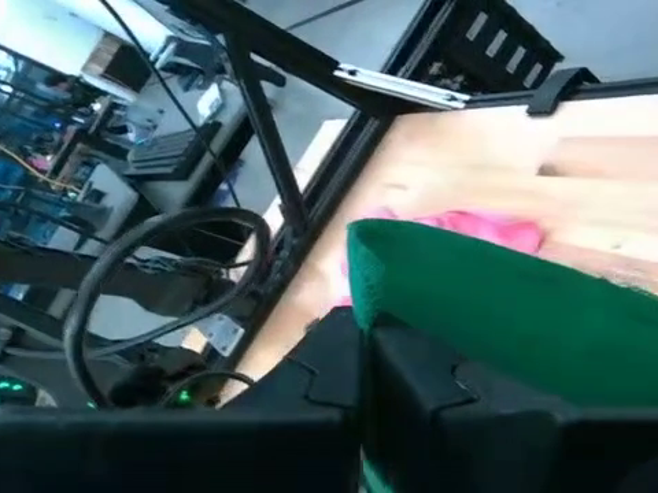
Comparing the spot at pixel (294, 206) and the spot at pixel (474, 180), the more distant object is the spot at pixel (294, 206).
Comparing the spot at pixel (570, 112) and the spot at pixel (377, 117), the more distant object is the spot at pixel (377, 117).
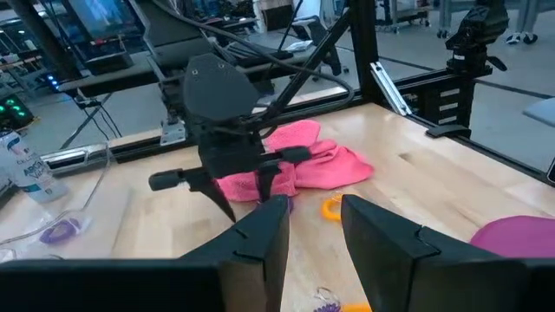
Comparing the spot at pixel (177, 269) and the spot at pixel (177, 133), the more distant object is the spot at pixel (177, 133).
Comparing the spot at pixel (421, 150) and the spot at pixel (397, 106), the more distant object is the spot at pixel (397, 106).
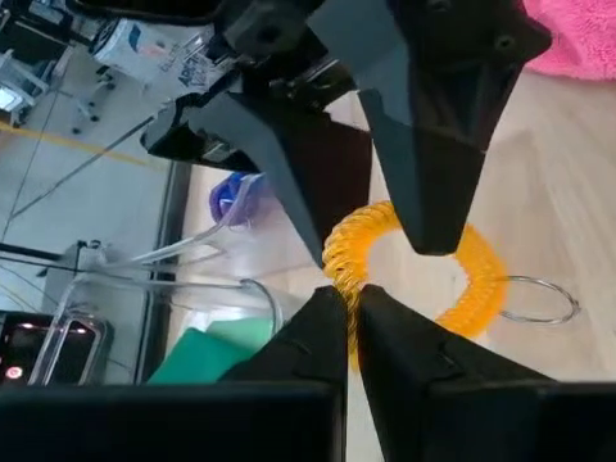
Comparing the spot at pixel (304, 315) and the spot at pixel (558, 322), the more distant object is the spot at pixel (558, 322).
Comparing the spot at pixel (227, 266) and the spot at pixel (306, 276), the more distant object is the spot at pixel (227, 266).
